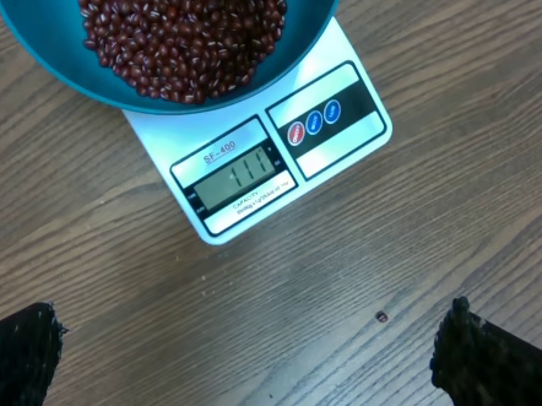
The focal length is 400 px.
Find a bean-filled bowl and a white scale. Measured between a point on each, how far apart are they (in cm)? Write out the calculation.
Bean-filled bowl: pixel (171, 38), depth ~ 22.3 cm
White scale: pixel (244, 155), depth ~ 26.3 cm
Difference in the image plane ~ 7.4 cm
Depth difference = 26.3 - 22.3 = 4.0 cm
Straight-line distance = sqrt(difference in the image plane**2 + depth difference**2) = sqrt(7.4**2 + 4.0**2) = 8.4 cm
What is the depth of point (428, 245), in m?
0.291
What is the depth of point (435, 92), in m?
0.293
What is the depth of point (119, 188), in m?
0.277
